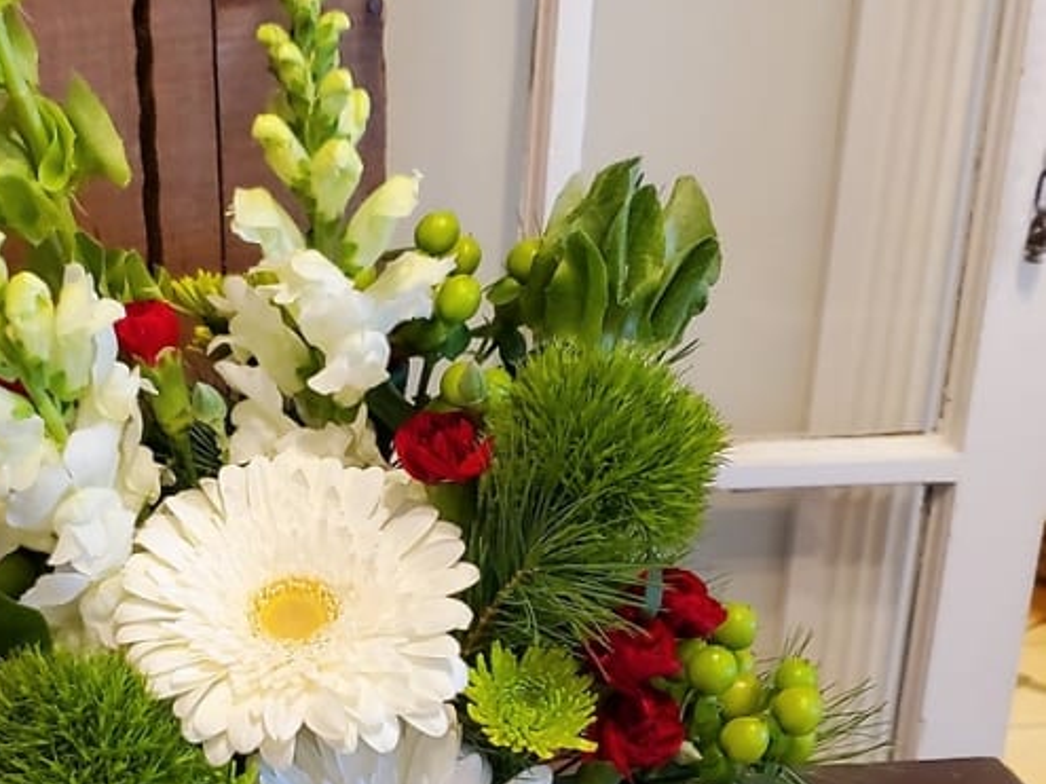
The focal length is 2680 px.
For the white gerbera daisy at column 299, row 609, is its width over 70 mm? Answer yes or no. Yes
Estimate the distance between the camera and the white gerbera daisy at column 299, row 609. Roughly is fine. 788 mm
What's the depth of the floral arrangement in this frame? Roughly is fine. 785 mm
